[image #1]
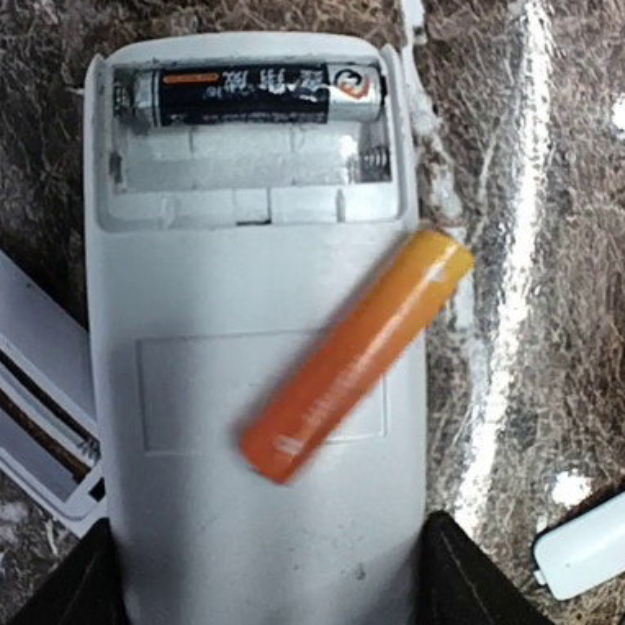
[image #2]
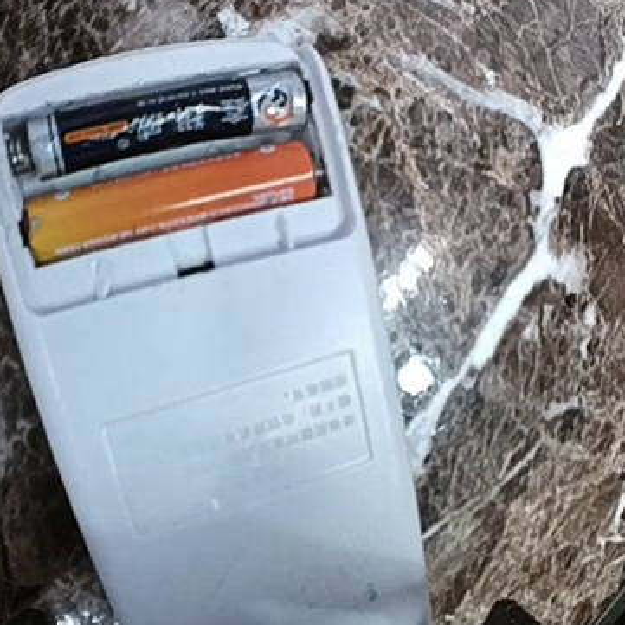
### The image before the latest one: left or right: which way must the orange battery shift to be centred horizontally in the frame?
Left.

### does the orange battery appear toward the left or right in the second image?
Left.

